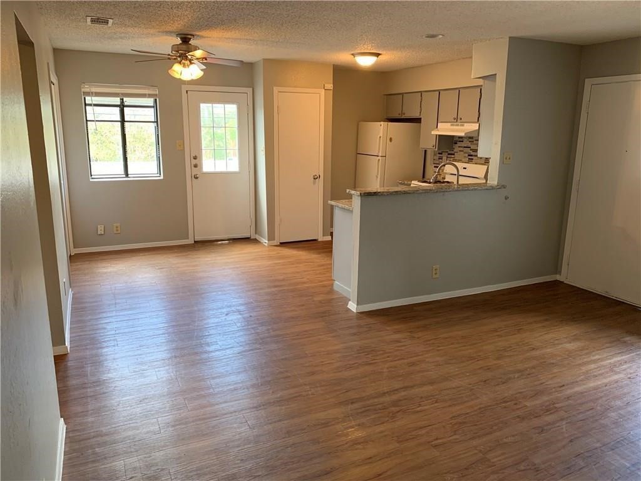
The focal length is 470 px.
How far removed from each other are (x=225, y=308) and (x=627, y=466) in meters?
3.05

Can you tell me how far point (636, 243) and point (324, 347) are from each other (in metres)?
3.09

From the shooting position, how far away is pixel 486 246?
4.62 meters

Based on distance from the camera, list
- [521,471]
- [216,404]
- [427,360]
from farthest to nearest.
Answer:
[427,360]
[216,404]
[521,471]

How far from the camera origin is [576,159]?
15.6ft

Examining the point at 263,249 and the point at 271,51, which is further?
the point at 263,249

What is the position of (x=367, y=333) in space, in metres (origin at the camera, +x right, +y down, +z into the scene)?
(0.37, 0.74, 3.71)

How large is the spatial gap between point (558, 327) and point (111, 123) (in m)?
5.36

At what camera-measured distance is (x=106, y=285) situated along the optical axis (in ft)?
15.4

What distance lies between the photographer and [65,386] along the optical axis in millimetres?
2881

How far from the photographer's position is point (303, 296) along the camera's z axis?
14.7 ft

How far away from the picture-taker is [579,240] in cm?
483

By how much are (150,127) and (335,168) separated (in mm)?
2666

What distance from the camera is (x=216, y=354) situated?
331 centimetres

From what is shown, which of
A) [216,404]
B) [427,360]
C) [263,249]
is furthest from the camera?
[263,249]

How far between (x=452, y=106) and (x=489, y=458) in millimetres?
4628

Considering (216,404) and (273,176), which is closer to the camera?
(216,404)

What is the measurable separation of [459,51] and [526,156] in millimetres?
1366

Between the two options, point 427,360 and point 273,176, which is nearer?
point 427,360

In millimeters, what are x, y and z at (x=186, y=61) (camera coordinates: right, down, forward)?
(-1141, -1531, 3986)

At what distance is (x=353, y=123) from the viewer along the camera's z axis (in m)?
7.04

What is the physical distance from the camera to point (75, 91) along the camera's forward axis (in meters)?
5.45

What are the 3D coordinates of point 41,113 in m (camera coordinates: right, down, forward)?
(-1.82, -0.83, 3.05)
